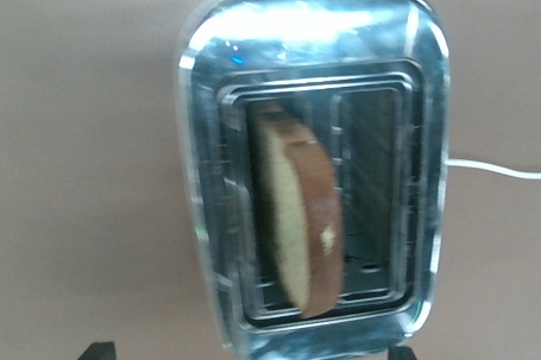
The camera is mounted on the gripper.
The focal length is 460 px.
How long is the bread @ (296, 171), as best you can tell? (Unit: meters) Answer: 0.117m.
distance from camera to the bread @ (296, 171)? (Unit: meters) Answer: 0.228m.
